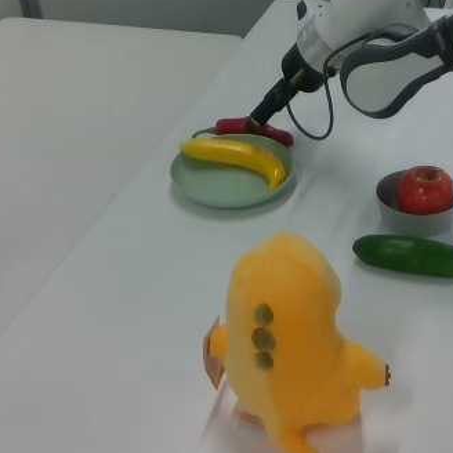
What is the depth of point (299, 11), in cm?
126.1
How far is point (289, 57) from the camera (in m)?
1.265
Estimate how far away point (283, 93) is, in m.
1.286
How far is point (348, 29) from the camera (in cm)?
116.4
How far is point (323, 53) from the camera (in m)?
1.206
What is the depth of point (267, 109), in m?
1.285
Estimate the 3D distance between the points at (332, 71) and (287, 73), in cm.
7.6
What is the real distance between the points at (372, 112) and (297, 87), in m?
0.187
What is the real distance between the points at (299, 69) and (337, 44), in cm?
8.4
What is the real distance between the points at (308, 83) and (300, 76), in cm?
1.7
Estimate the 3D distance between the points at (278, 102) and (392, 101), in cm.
22.3
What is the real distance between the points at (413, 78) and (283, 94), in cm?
26.2
